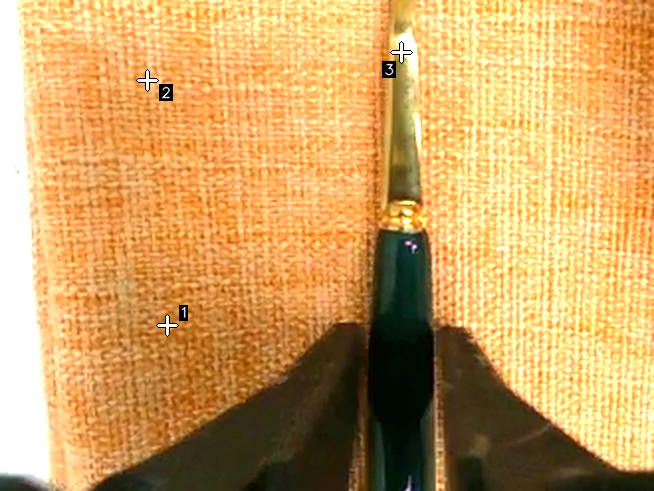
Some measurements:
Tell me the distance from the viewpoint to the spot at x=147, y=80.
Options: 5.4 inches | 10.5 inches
5.4 inches

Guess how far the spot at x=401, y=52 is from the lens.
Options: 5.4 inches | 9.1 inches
5.4 inches

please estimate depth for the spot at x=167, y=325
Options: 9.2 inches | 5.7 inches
5.7 inches

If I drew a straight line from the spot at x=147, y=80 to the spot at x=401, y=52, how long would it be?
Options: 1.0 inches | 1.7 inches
1.7 inches

